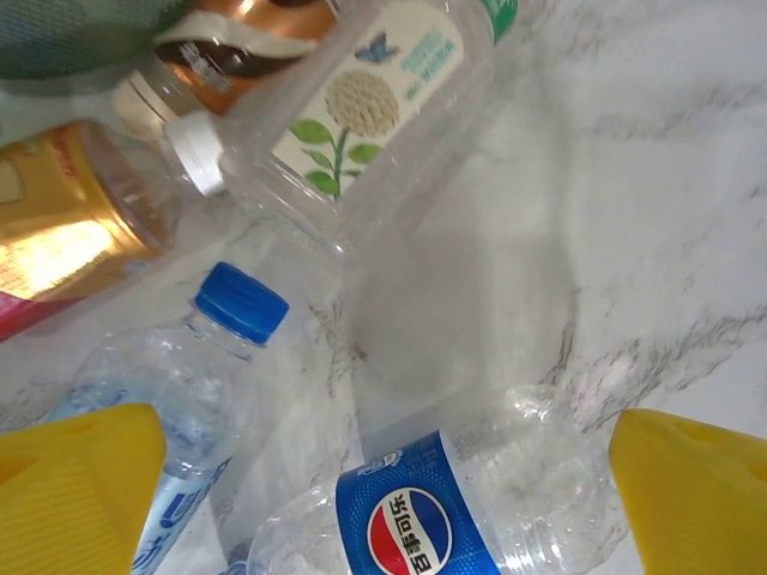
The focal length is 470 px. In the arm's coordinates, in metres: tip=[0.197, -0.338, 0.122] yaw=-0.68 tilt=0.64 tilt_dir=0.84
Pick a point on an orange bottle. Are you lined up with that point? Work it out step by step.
Orange bottle: pixel (72, 229)
Going straight down, the gripper lands at: (378, 385)
Gap right in the picture ≈ -0.104 m
Gap up in the picture ≈ 0.055 m
Picture right, in the arm's axes = (cos(yaw), sin(yaw)) = (cos(-0.68), sin(-0.68)) = (0.778, -0.629)
Picture up, in the arm's axes = (-sin(yaw), cos(yaw)) = (0.629, 0.778)
Move = gap right × picture right + gap up × picture up = -0.104 × (0.778, -0.629) + 0.055 × (0.629, 0.778) = (-0.046, 0.108) m
Goal = tip + move = (0.197, -0.338) + (-0.046, 0.108) = (0.151, -0.230) m
Length of the move = √((-0.046)² + 0.108²) = 0.117 m
Lined up (within 0.02 m)? 0.117 ≥ 0.02, so no
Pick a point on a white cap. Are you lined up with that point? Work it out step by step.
White cap: pixel (194, 157)
Going straight down, the gripper lands at: (378, 385)
Gap right in the picture ≈ -0.069 m
Gap up in the picture ≈ 0.086 m
Picture right, in the arm's axes = (cos(yaw), sin(yaw)) = (cos(-0.68), sin(-0.68)) = (0.778, -0.629)
Picture up, in the arm's axes = (-sin(yaw), cos(yaw)) = (0.629, 0.778)
Move = gap right × picture right + gap up × picture up = -0.069 × (0.778, -0.629) + 0.086 × (0.629, 0.778) = (0.000, 0.110) m
Goal = tip + move = (0.197, -0.338) + (0.000, 0.110) = (0.197, -0.228) m
Length of the move = √(0.000² + 0.110²) = 0.110 m
Lined up (within 0.02 m)? 0.110 ≥ 0.02, so no
